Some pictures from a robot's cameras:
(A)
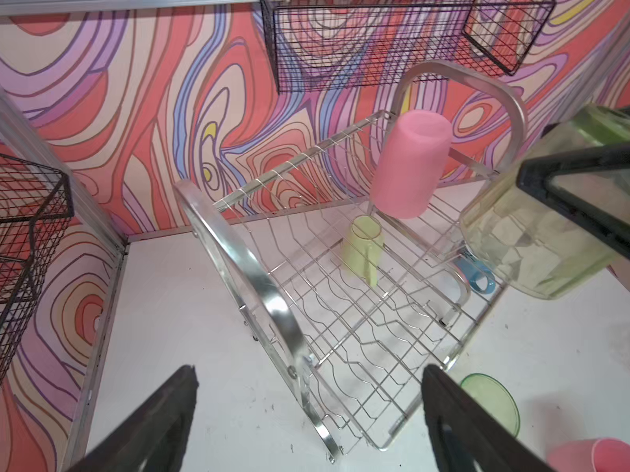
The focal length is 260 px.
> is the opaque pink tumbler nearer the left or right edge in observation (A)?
right
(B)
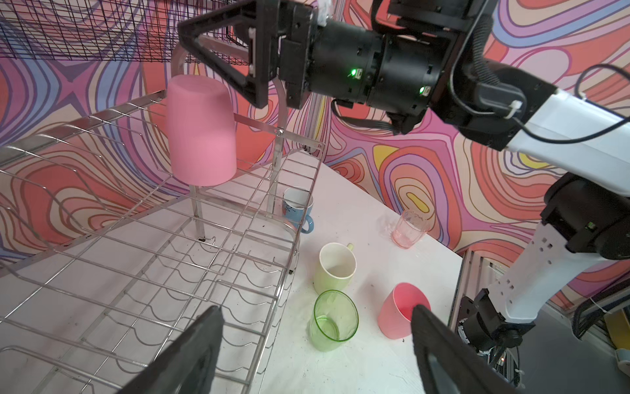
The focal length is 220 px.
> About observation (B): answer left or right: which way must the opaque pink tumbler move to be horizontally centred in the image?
right
